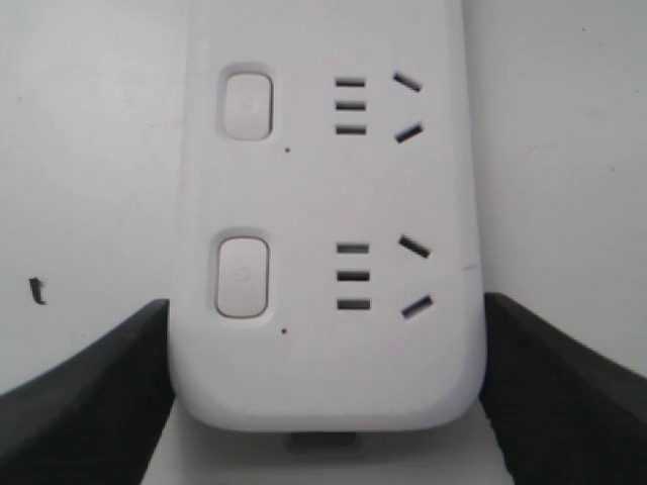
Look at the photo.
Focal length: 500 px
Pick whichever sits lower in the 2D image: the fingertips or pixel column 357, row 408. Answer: Pixel column 357, row 408.
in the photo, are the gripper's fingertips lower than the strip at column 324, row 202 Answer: Yes.
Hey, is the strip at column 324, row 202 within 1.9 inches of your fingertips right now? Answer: Yes.
